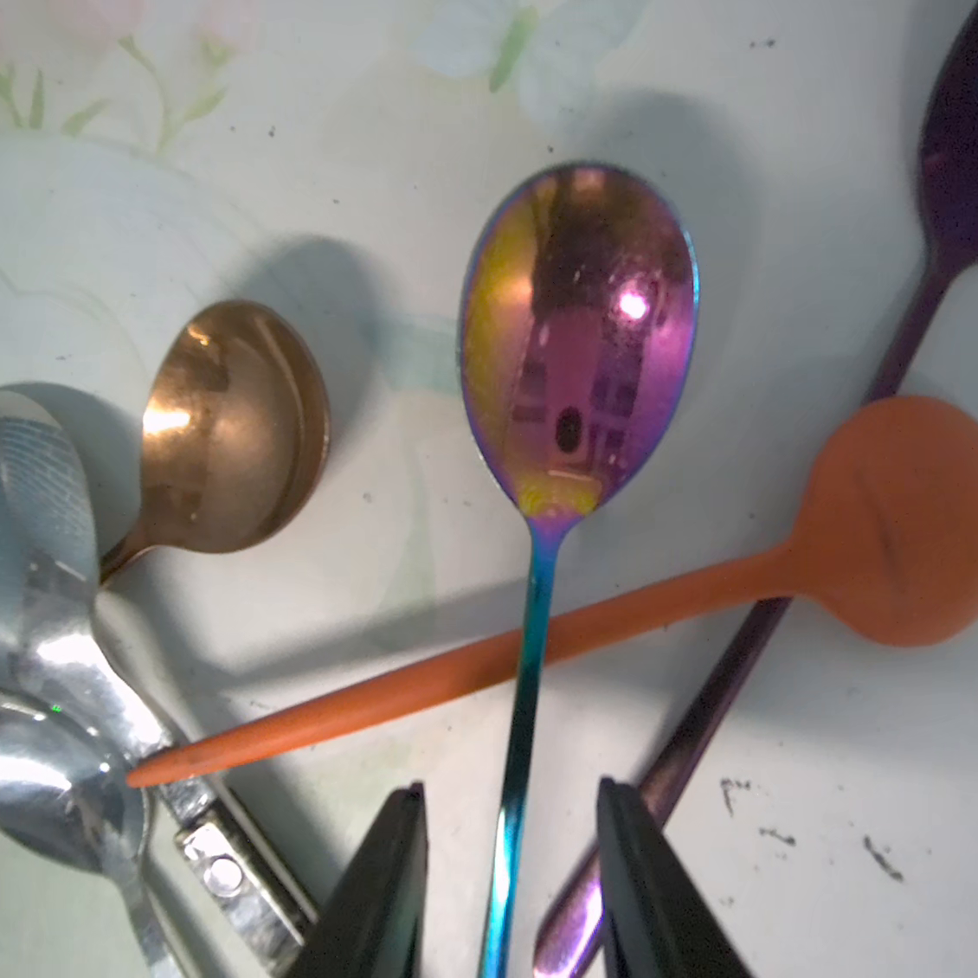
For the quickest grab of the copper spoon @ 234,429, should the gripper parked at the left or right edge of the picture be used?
Left

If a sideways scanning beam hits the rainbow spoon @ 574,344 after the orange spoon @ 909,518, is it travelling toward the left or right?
Left

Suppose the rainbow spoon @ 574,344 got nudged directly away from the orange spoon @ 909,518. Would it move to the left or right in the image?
Left

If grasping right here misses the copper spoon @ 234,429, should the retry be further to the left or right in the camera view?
Left

